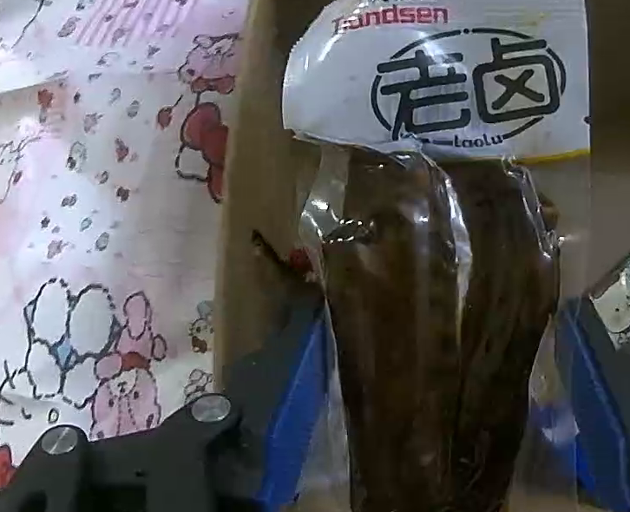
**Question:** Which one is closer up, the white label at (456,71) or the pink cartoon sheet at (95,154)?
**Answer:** The white label

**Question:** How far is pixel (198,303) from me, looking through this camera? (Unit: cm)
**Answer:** 25.4 centimeters

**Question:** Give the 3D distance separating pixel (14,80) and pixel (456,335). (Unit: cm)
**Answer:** 35.6 centimeters

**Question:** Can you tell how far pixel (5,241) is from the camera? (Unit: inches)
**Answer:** 10.9 inches

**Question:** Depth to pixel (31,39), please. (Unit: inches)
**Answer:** 13.6 inches

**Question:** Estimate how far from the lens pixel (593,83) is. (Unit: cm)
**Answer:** 20.4 centimeters

